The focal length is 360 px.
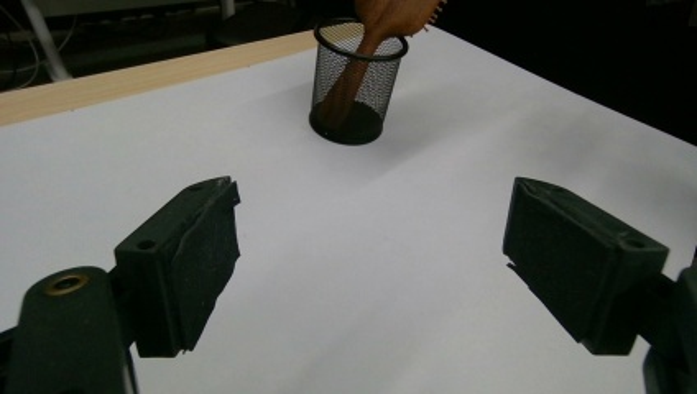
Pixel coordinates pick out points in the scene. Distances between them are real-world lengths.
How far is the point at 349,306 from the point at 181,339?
183mm

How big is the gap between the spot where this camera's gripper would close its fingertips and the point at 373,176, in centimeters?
23.6

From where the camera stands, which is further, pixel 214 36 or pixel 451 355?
pixel 214 36

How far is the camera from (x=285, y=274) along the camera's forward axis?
25.6 centimetres

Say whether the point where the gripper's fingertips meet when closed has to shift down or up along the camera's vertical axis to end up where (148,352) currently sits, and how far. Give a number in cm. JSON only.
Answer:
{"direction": "down", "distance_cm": 3.0}

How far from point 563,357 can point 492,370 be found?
0.057m

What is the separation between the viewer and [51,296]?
0.061 m

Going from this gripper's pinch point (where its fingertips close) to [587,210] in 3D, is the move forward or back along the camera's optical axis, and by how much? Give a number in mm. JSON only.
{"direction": "back", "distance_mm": 28}

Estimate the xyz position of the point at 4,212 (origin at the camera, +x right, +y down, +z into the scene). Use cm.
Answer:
(-24.8, 1.1, 25.5)

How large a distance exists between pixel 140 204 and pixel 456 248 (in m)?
0.258

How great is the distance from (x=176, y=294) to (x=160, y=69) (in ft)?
1.556

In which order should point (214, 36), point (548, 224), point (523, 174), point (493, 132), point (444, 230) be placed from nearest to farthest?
point (548, 224) → point (444, 230) → point (523, 174) → point (493, 132) → point (214, 36)

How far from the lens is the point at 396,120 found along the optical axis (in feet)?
1.387

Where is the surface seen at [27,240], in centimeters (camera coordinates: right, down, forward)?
(-22.1, 3.0, 24.3)

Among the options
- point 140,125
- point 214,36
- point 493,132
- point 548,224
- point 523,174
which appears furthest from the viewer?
point 214,36

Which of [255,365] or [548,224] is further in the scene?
[255,365]

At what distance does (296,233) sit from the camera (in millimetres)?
284

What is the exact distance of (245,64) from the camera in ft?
1.628

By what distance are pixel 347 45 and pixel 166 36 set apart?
1795mm

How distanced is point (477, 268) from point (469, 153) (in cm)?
15.8

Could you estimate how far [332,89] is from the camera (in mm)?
337

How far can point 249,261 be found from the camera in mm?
260

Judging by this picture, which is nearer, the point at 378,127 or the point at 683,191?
the point at 378,127

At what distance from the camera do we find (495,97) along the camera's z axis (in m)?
0.506

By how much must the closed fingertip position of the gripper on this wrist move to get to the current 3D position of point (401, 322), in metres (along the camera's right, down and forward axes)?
(0.027, 0.084, 0.133)

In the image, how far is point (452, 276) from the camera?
0.914 feet

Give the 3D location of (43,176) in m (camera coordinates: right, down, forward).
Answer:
(-0.244, -0.017, 0.284)
